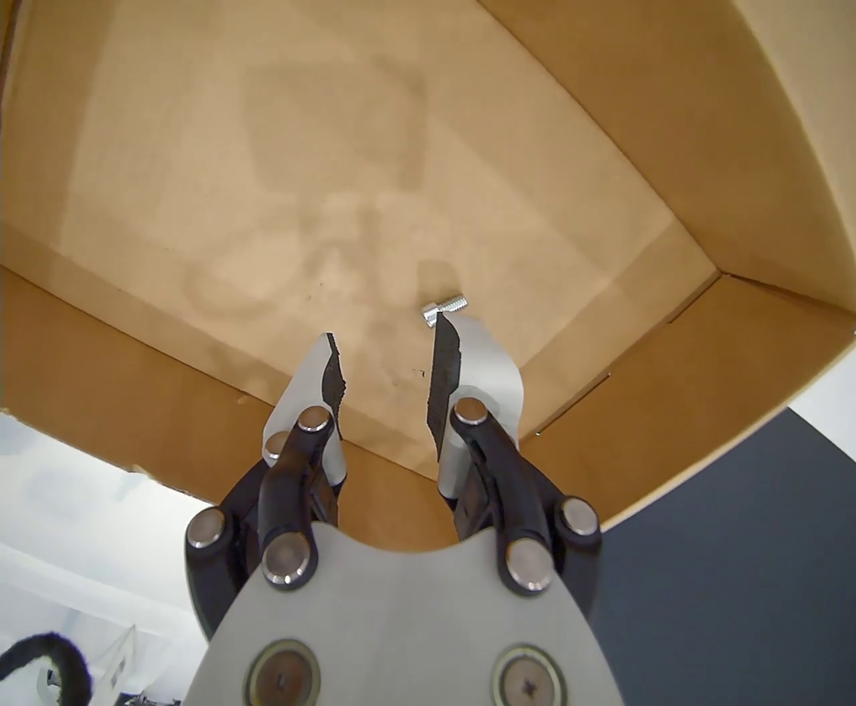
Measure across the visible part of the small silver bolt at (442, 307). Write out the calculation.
Real size: about 2.1 cm
Edge pixels: (424, 319), (462, 295)
Size in pixels = sqrt((462 - 424)^2 + (319 - 295)^2) = 45 px
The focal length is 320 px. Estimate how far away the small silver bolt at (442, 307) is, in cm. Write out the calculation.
Depth = focal length * real size / size in pixels = 320 * 2.1 / 45 = 14.9 cm
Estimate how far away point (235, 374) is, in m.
0.174
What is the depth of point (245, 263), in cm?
14.6
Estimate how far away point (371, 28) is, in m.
0.105
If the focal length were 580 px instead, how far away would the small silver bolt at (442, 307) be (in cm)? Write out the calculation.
Depth = focal length * real size / size in pixels = 580 * 2.1 / 45 = 27.1 cm
